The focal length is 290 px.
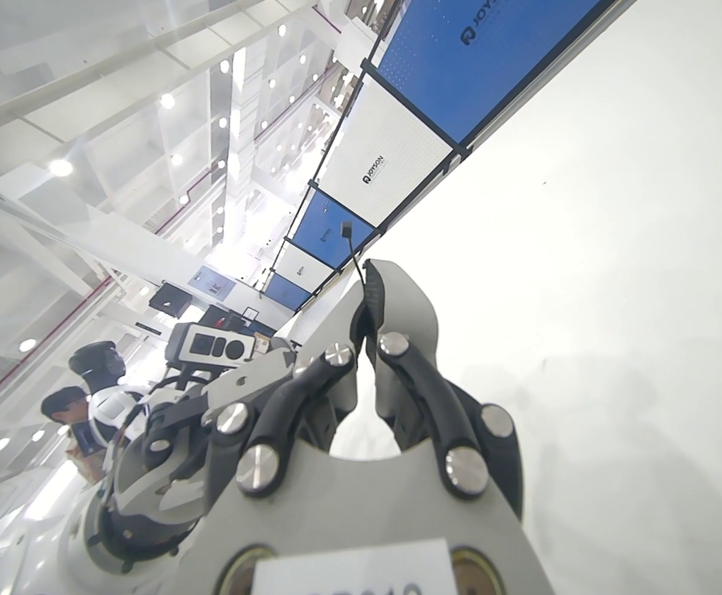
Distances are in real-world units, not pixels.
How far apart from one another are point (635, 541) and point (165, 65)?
27.171ft

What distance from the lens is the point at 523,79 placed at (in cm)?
172.4

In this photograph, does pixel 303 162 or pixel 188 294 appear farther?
pixel 303 162

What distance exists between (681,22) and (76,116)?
24.599 ft

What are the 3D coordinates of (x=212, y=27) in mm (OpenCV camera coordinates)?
(-3305, -6097, 5856)

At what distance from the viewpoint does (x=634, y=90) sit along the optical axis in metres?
0.20

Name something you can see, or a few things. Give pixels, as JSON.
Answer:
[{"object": "thin black zip tie", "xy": [347, 230]}]

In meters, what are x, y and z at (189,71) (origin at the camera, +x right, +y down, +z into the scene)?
(-3.585, -4.806, 5.566)

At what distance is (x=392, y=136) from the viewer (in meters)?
2.33

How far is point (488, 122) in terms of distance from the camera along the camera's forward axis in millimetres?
2022

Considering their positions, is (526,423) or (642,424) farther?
(526,423)

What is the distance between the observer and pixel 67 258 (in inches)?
229.32

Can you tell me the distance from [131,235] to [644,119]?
6.24 metres

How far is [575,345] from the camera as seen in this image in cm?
15.2

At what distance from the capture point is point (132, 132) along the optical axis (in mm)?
5634

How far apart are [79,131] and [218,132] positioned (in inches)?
128.47

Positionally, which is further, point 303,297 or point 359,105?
point 303,297

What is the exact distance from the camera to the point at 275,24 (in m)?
6.45
